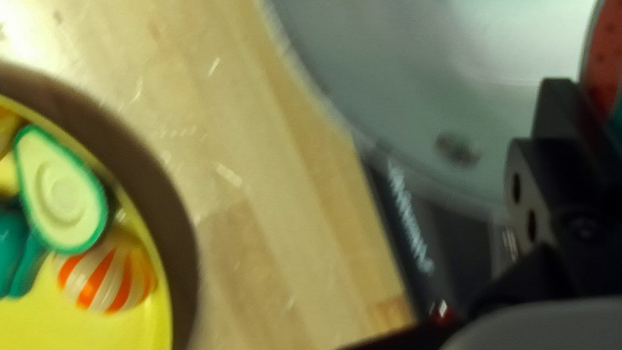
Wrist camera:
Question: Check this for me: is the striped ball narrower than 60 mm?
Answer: yep

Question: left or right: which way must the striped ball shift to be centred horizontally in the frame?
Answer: right

